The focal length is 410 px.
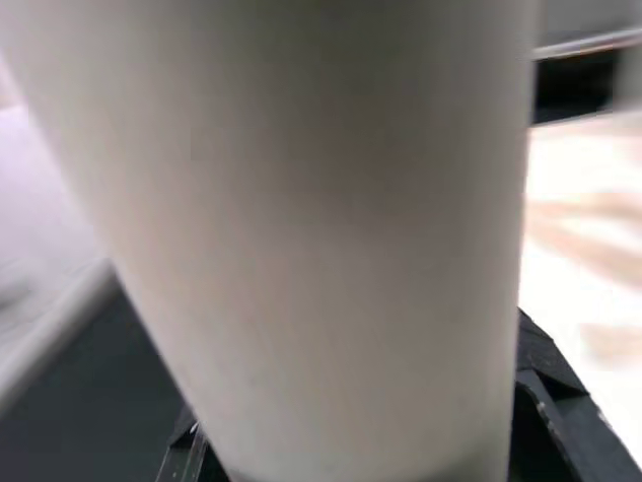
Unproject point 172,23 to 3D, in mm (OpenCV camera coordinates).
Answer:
(-14, -21, 40)

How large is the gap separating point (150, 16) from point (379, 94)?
0.079ft

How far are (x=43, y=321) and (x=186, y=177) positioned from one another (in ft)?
1.13

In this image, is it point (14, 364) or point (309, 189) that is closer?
point (309, 189)

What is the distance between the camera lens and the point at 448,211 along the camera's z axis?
0.05 meters

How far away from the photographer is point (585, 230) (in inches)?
12.96

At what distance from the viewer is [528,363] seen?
0.07 meters

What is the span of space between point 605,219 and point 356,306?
0.37m

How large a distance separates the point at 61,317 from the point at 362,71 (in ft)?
1.16

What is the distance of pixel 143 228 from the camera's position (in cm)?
5.0

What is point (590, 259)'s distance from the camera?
0.994 feet

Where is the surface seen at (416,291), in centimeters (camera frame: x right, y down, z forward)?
(1.2, 0.7, 5.3)

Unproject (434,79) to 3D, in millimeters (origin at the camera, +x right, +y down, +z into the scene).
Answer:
(12, -18, 44)

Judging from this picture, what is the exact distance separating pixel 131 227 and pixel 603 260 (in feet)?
1.12

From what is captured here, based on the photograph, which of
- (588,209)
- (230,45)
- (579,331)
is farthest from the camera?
(588,209)

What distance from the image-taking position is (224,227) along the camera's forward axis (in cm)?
4.7

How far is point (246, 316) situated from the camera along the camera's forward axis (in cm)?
5.3

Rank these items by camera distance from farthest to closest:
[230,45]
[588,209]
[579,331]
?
[588,209] → [579,331] → [230,45]

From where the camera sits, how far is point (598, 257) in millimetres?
304

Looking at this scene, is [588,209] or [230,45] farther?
[588,209]

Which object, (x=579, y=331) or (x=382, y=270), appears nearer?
(x=382, y=270)

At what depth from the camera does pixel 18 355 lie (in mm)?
290
